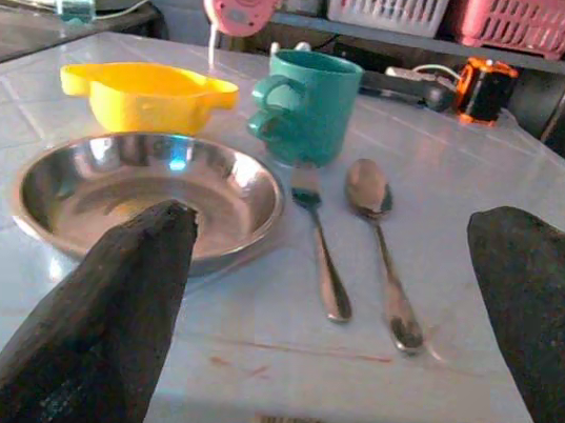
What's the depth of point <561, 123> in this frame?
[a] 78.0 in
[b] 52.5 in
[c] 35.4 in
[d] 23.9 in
c
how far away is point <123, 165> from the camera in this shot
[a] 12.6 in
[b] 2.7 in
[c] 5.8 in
a
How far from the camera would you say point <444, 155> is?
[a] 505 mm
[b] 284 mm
a
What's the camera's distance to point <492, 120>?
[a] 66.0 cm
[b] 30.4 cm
a
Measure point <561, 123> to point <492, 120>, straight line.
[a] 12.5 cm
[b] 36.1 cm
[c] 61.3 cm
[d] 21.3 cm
b
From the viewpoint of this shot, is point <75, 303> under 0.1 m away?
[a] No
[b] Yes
b
